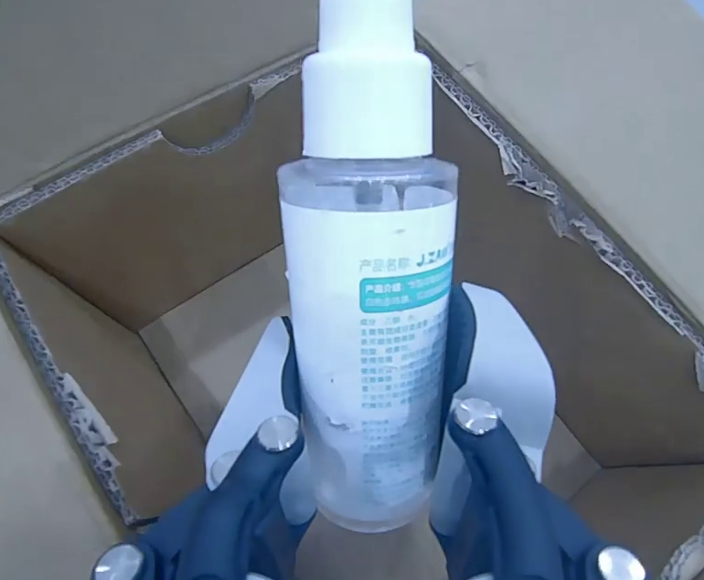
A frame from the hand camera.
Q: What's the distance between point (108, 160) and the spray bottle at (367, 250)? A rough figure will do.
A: 19 centimetres
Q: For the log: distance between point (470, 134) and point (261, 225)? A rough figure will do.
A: 17 centimetres
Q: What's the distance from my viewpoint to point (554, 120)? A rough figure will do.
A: 21 centimetres
